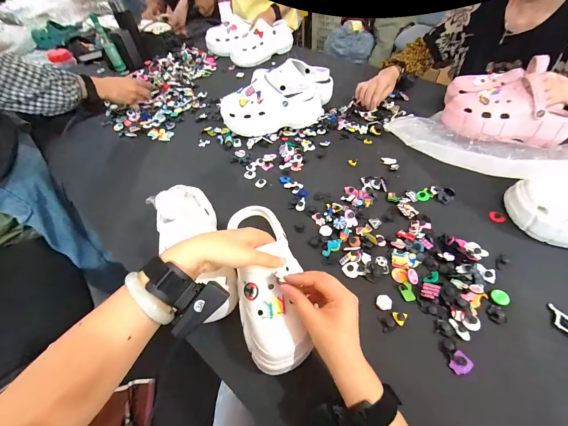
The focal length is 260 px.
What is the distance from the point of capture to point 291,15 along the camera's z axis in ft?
3.555

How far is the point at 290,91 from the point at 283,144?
0.493ft

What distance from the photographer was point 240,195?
58.7 centimetres

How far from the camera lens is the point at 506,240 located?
18.68 inches

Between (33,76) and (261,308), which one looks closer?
(261,308)

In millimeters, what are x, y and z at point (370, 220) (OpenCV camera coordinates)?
(173, 14, 509)

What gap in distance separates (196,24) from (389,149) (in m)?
1.141

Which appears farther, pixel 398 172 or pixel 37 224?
pixel 37 224

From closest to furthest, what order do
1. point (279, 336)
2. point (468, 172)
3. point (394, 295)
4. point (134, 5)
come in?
point (279, 336) < point (394, 295) < point (468, 172) < point (134, 5)

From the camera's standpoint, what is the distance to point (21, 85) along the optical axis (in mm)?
545

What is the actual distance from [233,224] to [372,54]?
265.2cm

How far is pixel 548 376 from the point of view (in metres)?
0.342

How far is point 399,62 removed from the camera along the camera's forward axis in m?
0.794

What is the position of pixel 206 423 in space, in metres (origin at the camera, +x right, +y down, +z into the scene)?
(-0.181, 0.494, 0.602)

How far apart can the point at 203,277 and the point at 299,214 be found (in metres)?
0.236

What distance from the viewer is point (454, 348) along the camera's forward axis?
1.200 feet

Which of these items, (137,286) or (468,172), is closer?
(137,286)

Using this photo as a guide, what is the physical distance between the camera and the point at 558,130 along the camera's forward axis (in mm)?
565

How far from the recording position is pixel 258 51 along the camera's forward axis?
3.169ft

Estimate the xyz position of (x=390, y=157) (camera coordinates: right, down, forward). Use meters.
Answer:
(0.262, -0.137, 0.630)

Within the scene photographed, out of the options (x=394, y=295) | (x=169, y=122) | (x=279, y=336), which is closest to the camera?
(x=279, y=336)

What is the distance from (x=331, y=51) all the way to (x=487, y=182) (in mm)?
2476

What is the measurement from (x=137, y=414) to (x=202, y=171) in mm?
605
